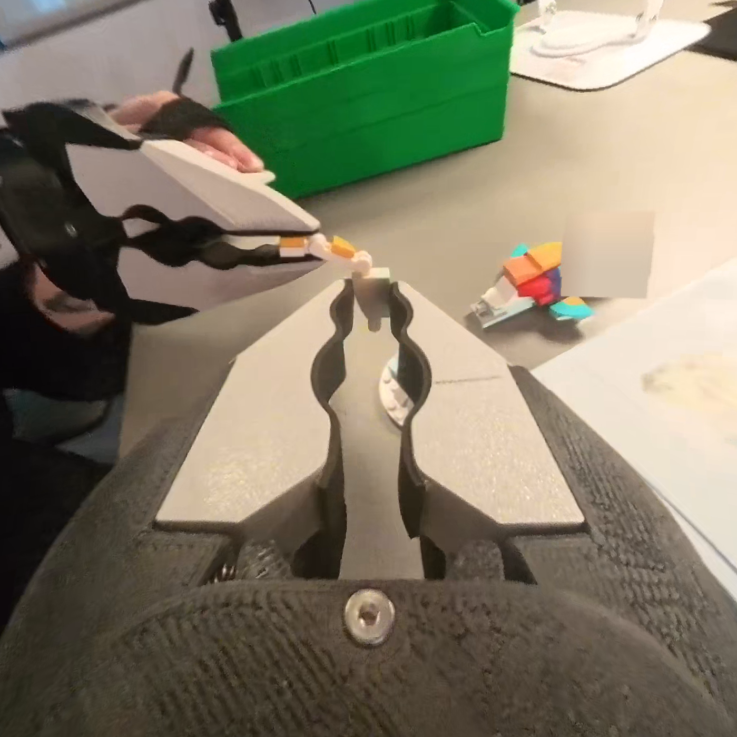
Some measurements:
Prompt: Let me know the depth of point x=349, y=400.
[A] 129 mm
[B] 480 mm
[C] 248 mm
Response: C

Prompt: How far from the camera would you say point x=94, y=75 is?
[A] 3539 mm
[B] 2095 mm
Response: B

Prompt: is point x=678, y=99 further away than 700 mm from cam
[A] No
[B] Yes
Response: A

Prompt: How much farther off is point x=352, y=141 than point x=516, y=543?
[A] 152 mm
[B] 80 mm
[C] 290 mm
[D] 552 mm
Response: C

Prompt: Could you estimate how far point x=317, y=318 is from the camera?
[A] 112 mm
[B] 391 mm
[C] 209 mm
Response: A

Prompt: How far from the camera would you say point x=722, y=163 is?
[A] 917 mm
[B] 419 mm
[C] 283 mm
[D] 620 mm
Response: C

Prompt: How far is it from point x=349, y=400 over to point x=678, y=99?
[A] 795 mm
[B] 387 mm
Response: B

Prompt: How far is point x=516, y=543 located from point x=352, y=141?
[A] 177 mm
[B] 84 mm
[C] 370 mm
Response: C

